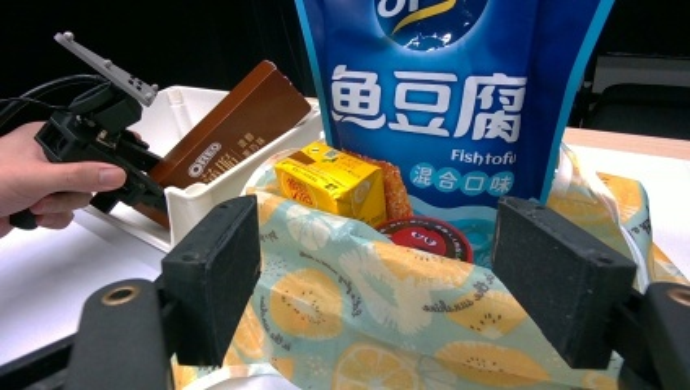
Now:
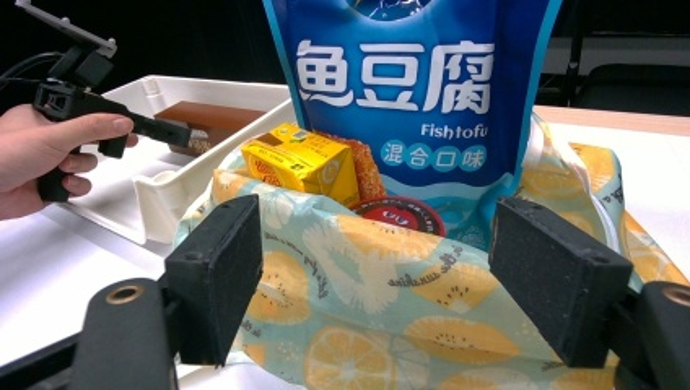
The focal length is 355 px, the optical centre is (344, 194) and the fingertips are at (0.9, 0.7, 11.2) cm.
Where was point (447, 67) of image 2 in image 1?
[480, 97]
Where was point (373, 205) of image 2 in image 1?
[401, 225]
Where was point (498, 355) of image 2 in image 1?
[526, 379]
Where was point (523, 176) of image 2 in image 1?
[548, 202]
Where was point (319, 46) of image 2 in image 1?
[354, 71]
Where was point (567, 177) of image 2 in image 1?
[593, 206]
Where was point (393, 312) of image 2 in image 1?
[425, 335]
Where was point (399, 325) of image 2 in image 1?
[431, 348]
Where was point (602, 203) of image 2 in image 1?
[631, 234]
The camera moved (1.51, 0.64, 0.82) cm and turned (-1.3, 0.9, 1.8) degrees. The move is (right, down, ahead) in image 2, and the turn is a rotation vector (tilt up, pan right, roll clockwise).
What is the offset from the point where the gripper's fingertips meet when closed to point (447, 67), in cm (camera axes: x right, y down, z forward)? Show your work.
Same point in image 1: (480, 97)
Lens distortion: small
With the camera's turn undone = (480, 97) rotated by (1.3, -0.9, -1.8) degrees = (471, 85)
Shift in x = 471 - 447 = 24 px
Pixels from centre = 471 - 344 = 127 px
Depth = (focal length · move right - pixels from centre · move ahead) / shift = (355 · 1.51 - 127 · 0.82) / 24 = (536.05 - 104.14) / 24 = 431.91 / 24 = 18.0 cm
Right of the camera = (x - centre x) · depth / focal length = (447 - 344) · 18.0 / 355 = 5.2 cm
Down from the camera = (y - centre y) · depth / focal length = (67 - 194) · 18.0 / 355 = -6.4 cm
From the fingertips = (right, down, depth) - fingertips = (5.2, -6.4, 18.0) - (0.9, 0.7, 11.2) = (4.3, -7.1, 6.8) cm
Between the fingers? no
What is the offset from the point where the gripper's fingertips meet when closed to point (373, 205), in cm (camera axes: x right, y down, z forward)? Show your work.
Same point in image 1: (401, 225)
Lens distortion: small
With the camera's turn undone = (401, 225) rotated by (1.3, -0.9, -1.8) degrees = (396, 215)
Shift in x = 396 - 373 = 23 px
Pixels from centre = 396 - 344 = 52 px
Depth = (focal length · move right - pixels from centre · move ahead) / shift = (355 · 1.51 - 52 · 0.82) / 23 = (536.05 - 42.64) / 23 = 493.41 / 23 = 21.5 cm
Right of the camera = (x - centre x) · depth / focal length = (373 - 344) · 21.5 / 355 = 1.8 cm
Down from the camera = (y - centre y) · depth / focal length = (205 - 194) · 21.5 / 355 = 0.7 cm
From the fingertips = (right, down, depth) - fingertips = (1.8, 0.7, 21.5) - (0.9, 0.7, 11.2) = (0.9, 0.0, 10.3) cm
Between the fingers? no
